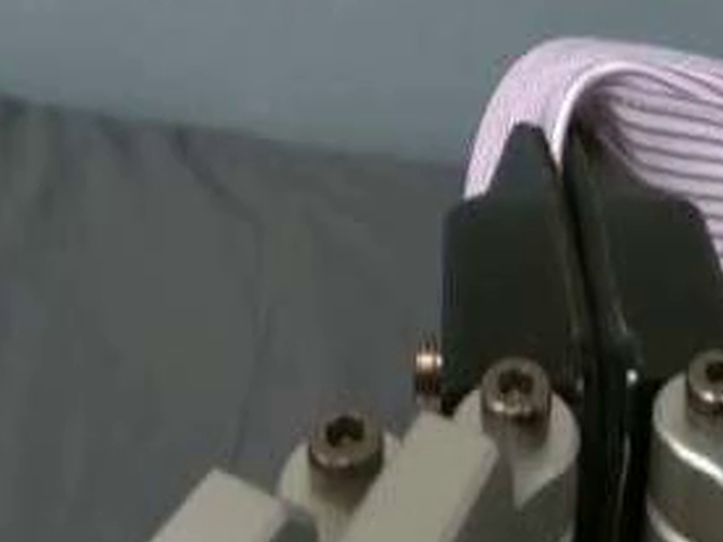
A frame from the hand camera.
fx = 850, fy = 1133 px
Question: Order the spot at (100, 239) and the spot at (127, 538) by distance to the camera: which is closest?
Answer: the spot at (127, 538)

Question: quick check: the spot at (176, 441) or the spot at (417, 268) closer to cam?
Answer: the spot at (176, 441)

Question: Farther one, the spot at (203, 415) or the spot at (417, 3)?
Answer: the spot at (417, 3)

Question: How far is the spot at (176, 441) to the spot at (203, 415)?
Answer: 0.7 inches

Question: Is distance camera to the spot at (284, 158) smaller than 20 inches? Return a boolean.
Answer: false

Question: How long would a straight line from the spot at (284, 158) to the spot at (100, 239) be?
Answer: 5.1 inches

